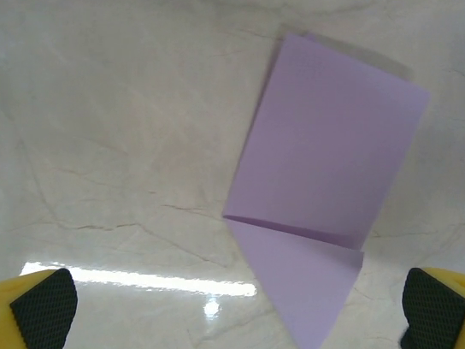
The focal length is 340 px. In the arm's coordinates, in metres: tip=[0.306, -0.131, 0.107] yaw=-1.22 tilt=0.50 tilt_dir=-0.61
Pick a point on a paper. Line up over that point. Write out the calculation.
Paper: pixel (336, 123)
Where the gripper would land: (165, 200)
Error right in the image ~ 0.105 m
Error up in the image ~ 0.036 m
Image right, in the arm's axes = (cos(yaw), sin(yaw)) = (cos(-1.22), sin(-1.22)) = (0.344, -0.939)
Image up, in the arm's axes = (-sin(yaw), cos(yaw)) = (0.939, 0.344)
Move = error right * image right + error up * image up = 0.105 * (0.344, -0.939) + 0.036 * (0.939, 0.344) = (0.070, -0.086) m
Goal = tip + move = (0.306, -0.131) + (0.070, -0.086) = (0.376, -0.217) m
Length of the move = sqrt(0.070**2 + (-0.086)**2) = 0.111 m
Lined up before the move (within 0.02 m)? 0.111 >= 0.02, so no
